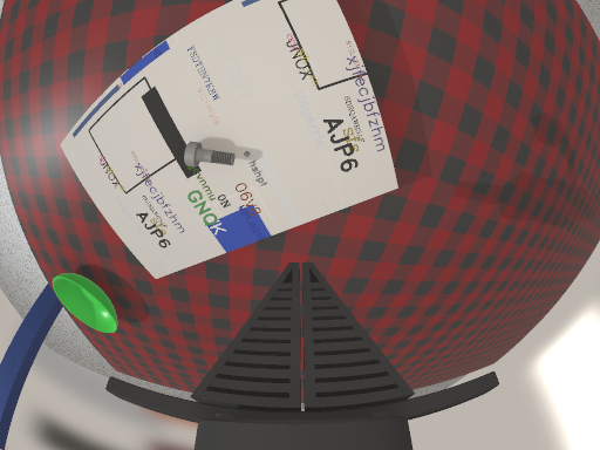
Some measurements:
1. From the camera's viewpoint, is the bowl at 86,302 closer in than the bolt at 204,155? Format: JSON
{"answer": false}
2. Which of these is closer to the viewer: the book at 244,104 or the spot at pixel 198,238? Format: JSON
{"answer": "book at 244,104"}
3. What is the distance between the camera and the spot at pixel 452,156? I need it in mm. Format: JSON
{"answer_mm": 179}
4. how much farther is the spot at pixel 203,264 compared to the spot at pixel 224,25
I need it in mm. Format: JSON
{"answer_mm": 134}
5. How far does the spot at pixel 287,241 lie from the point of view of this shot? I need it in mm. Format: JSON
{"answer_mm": 219}
